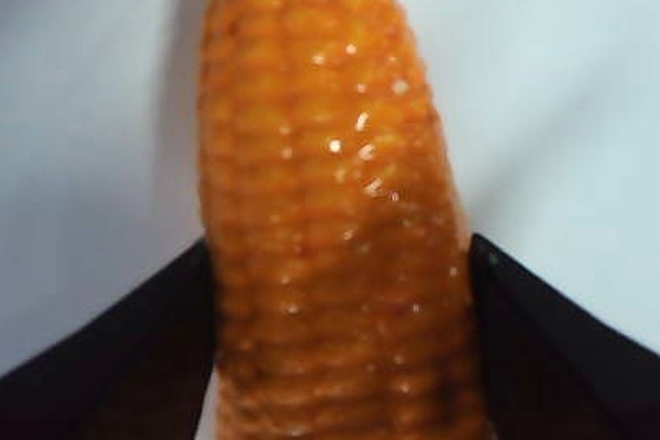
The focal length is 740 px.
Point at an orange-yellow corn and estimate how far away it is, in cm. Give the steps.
Pixel: (352, 388)
Edge pixels: (203, 208), (454, 191)
Size in pixels = sqrt((454 - 203)^2 + (208 - 191)^2) = 252 px
Real size: about 4.0 cm
Depth = focal length * real size / size in pixels = 740 * 4.0 / 252 = 11.7 cm
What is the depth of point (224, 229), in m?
0.116
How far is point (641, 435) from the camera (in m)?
0.071
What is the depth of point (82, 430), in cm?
7.7
